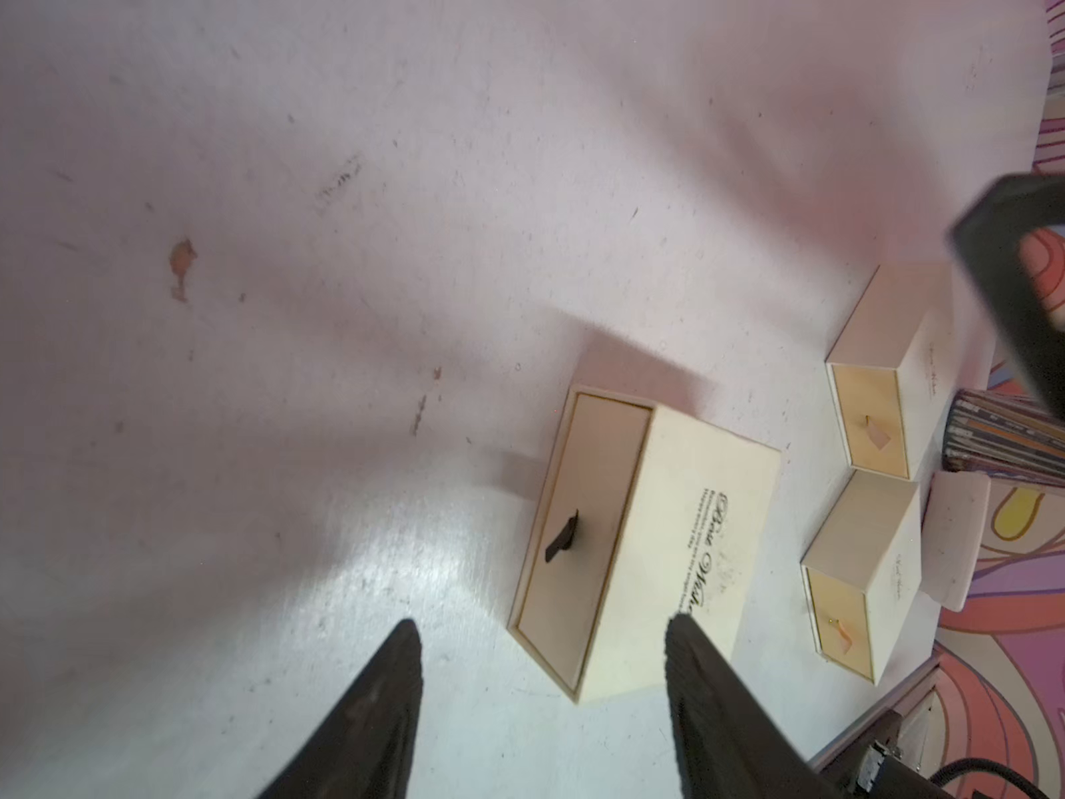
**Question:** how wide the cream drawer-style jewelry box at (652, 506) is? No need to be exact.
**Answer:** Probably around 8 centimetres.

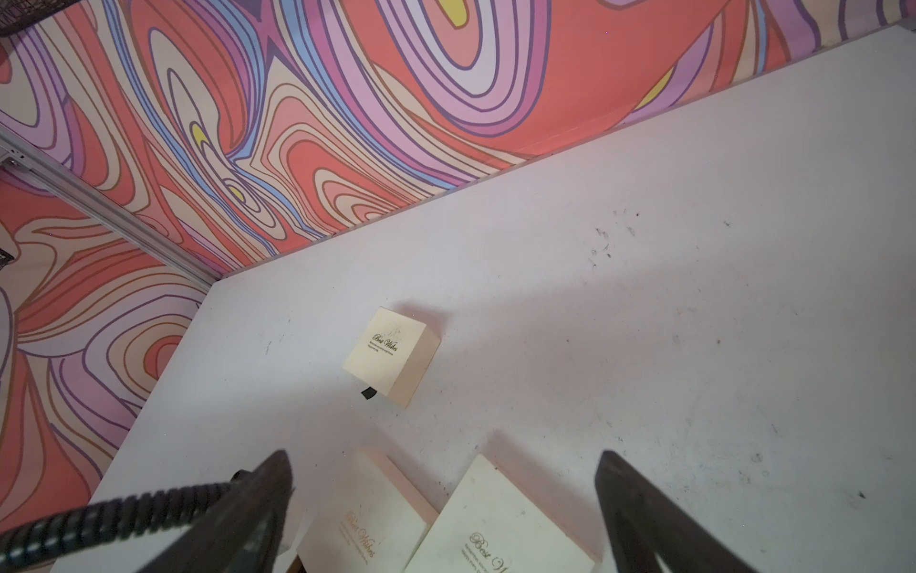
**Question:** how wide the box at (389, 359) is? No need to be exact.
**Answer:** Probably around 9 centimetres.

